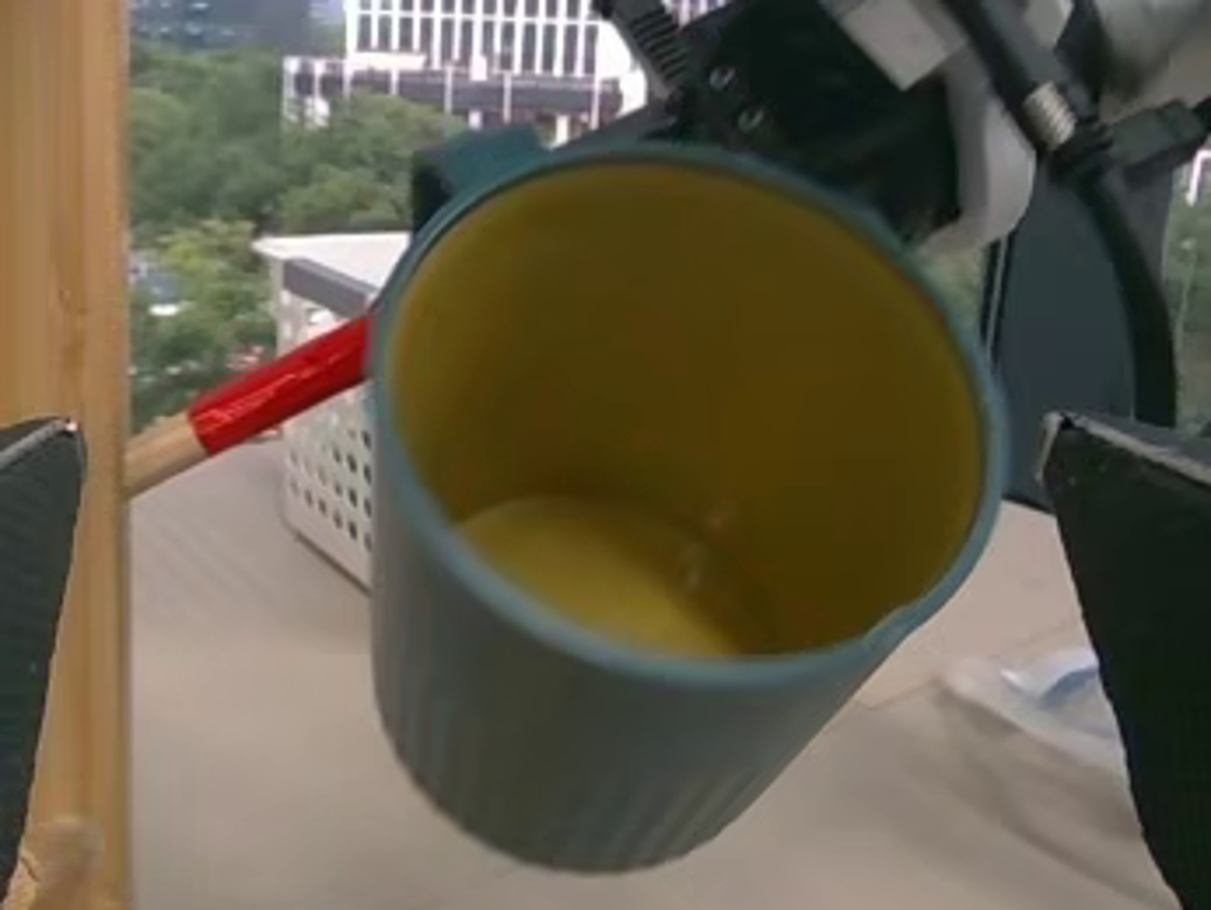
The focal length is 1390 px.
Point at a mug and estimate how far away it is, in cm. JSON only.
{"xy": [600, 547], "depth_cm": 25.4}
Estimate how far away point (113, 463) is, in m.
0.214
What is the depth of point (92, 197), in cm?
20.6
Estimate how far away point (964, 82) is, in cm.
21.5
